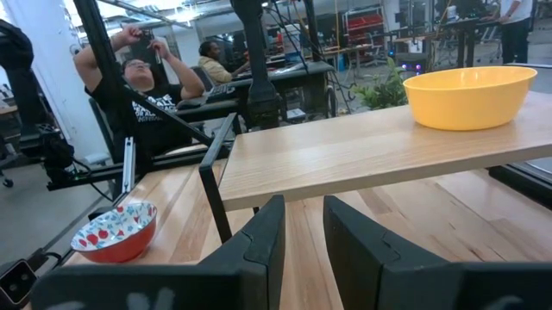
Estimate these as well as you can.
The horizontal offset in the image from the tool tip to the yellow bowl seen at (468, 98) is 0.17 metres right.
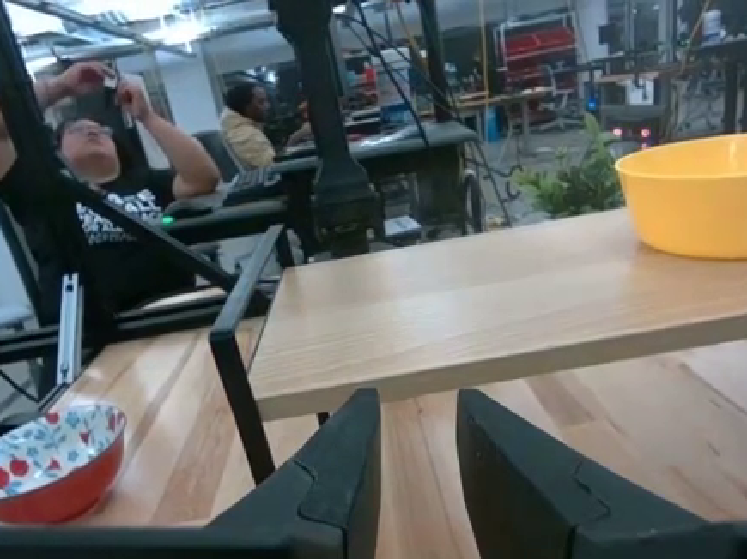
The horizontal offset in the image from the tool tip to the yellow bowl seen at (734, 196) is 0.17 metres right.
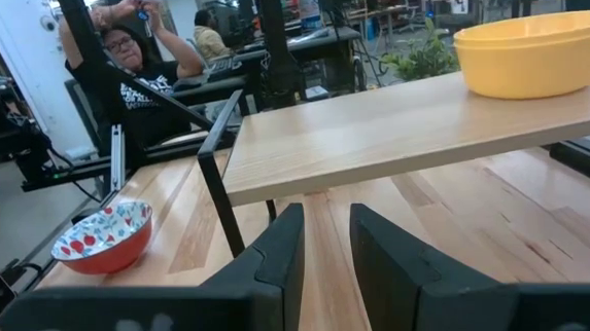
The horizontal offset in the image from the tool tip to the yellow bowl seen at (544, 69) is 0.18 metres right.
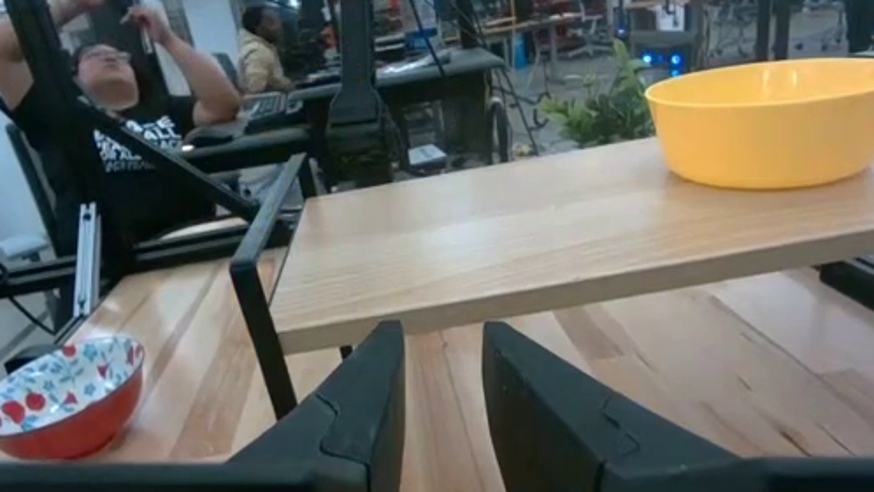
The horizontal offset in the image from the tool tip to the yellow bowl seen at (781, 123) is 0.17 metres right.
